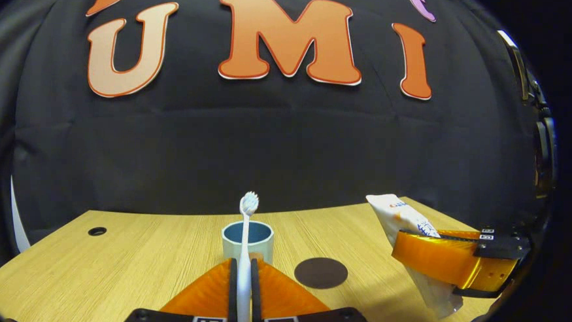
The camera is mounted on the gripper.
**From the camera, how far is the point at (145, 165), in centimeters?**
The camera is 46.1 centimeters from the point at (145, 165).

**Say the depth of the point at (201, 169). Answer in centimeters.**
Around 50.0 centimeters.

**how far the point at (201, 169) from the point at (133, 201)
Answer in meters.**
The distance is about 0.249 meters.

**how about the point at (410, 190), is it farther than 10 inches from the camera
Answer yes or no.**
yes

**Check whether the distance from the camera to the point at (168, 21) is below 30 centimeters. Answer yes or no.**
no

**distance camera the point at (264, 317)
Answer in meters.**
0.064 meters, roughly.

